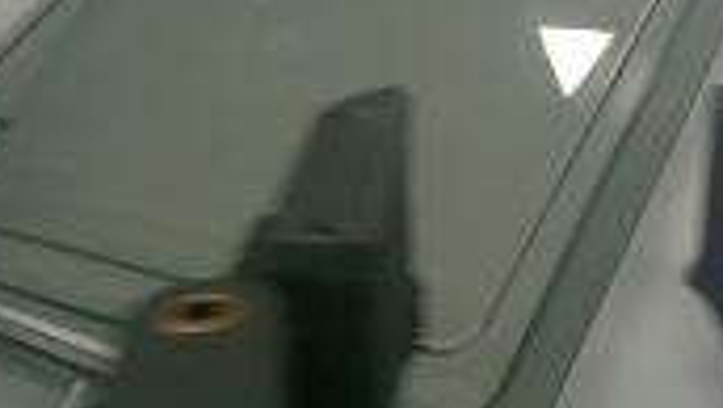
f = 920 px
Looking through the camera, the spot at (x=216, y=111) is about 19.9 centimetres away.
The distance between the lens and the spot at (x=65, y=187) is 20.9 centimetres.
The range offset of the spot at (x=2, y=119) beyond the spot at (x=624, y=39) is 8.5 centimetres.
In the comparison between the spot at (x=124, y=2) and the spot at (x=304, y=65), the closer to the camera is the spot at (x=304, y=65).
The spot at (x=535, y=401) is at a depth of 12.7 centimetres.
